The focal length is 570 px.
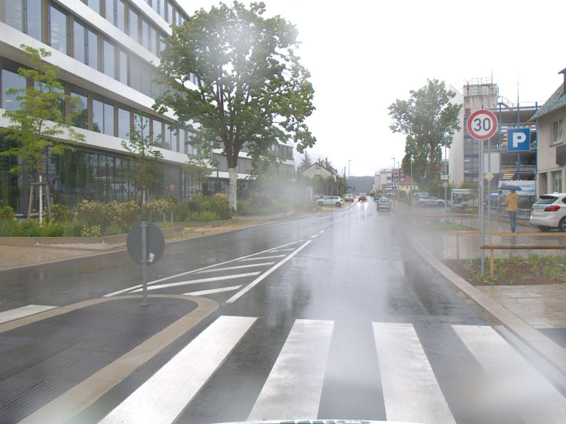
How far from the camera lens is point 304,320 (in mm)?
7050

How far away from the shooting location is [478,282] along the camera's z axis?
421 inches

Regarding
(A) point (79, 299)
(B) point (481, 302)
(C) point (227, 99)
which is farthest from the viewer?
(C) point (227, 99)

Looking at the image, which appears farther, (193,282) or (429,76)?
(429,76)

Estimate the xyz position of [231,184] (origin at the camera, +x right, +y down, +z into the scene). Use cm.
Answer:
(-356, -182, 3933)

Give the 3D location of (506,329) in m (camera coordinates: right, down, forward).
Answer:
(2.71, 1.35, 6.87)

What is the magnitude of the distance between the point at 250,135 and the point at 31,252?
90.3 feet

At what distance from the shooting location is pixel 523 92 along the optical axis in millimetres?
11157

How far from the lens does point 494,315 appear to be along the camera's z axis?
7612 mm

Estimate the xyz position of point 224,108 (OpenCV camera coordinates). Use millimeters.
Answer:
(-4039, -6837, 39522)

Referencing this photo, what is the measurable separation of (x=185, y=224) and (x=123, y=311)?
65.1 ft

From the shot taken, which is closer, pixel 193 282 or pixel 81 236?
pixel 193 282

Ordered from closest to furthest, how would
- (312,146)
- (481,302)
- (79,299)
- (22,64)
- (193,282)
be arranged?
1. (79,299)
2. (481,302)
3. (193,282)
4. (22,64)
5. (312,146)

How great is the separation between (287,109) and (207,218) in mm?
10181

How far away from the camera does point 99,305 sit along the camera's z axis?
7514mm

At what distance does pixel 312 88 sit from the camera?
36415 millimetres

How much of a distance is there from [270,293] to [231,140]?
30.4m

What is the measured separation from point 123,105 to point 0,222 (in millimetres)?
39406

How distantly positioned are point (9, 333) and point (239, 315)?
2624mm

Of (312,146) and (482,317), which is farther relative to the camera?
(312,146)

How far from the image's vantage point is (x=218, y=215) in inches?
1176

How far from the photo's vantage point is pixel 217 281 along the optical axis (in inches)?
396

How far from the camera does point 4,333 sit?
6100mm
